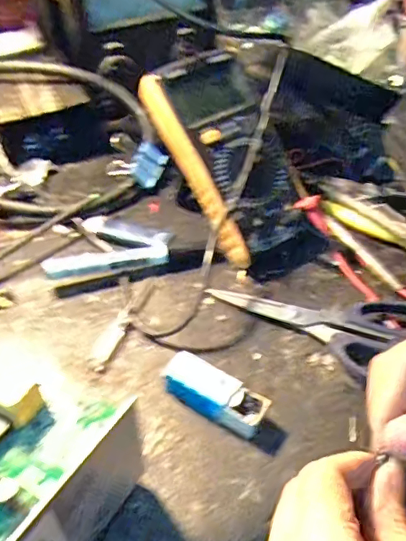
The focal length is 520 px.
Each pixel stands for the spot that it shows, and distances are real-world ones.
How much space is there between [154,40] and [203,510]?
51.0cm

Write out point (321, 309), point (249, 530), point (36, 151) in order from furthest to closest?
point (36, 151)
point (321, 309)
point (249, 530)

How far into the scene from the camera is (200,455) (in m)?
0.31

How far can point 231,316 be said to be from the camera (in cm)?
39.1

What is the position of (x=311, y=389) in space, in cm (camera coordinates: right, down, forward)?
(7.2, 8.0, 34.3)

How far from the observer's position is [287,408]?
1.092 ft

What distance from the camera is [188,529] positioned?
0.919 feet

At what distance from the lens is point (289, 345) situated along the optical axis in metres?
0.37

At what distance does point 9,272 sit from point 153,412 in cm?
18.7

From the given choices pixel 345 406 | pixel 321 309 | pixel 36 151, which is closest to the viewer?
pixel 345 406

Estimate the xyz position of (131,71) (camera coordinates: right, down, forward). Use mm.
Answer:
(-79, -218, 595)

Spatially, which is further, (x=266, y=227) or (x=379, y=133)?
(x=379, y=133)

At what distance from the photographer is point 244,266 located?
424mm

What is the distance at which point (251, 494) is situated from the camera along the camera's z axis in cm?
29.2

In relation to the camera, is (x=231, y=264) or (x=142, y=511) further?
(x=231, y=264)

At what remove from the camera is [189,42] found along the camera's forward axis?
0.59 m

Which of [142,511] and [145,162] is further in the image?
[145,162]

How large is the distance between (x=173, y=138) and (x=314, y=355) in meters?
0.20

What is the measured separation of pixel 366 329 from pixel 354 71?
0.785 ft

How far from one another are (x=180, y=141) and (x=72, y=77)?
203 mm

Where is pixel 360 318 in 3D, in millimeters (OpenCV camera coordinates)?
(113, 35, 376)

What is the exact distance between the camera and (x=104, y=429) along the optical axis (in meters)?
0.25

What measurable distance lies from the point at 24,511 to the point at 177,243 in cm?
25.8
